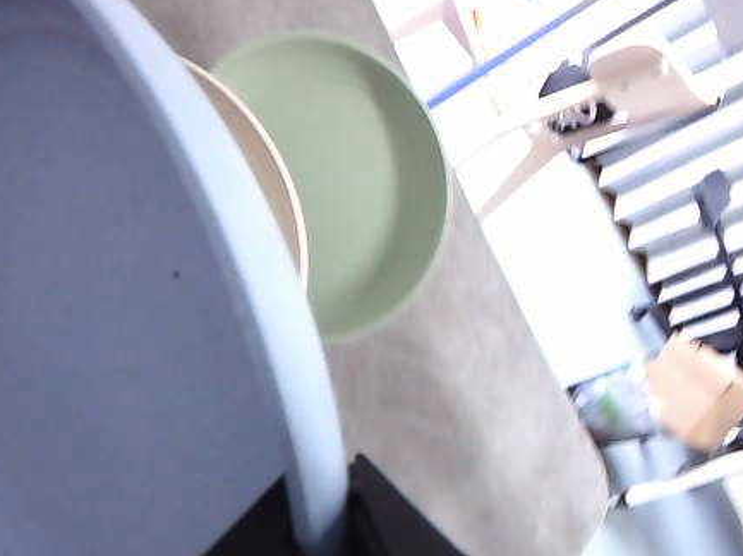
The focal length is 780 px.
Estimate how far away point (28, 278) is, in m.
0.184
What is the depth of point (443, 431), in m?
0.709
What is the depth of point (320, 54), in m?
0.478
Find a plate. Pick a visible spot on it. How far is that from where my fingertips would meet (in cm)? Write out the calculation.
Where the fingertips would meet: pixel (338, 510), depth ≈ 12.3 cm
Plate: pixel (350, 132), depth ≈ 50.4 cm
Forward = object depth − fingertip depth = 50.4 − 12.3 = 38.1 cm
Right of the fingertips ≈ 1.1 cm
Down from the fingertips ≈ -15.3 cm
Straight-line distance = √(forward² + right² + down²) = √(38.1² + 1.1² + (-15.3)²) = 41.1 cm
